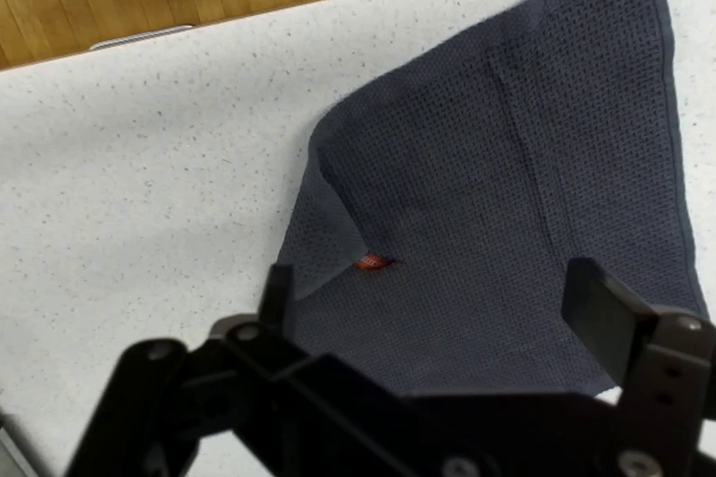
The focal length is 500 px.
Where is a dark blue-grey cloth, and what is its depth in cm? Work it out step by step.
Pixel: (481, 187)
Endpoints: (290, 223), (682, 174)
Apparent size = √((682 - 290)² + (223 - 174)²) = 395 px
Actual size ≈ 28.3 cm
Depth = focal length × actual size / apparent size = 500 × 28.3 / 395 = 35.8 cm
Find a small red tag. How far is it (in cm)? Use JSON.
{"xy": [373, 262], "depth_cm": 39.3}
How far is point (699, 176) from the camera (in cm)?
36.4
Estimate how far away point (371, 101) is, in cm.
33.8
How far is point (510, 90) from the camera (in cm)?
33.2
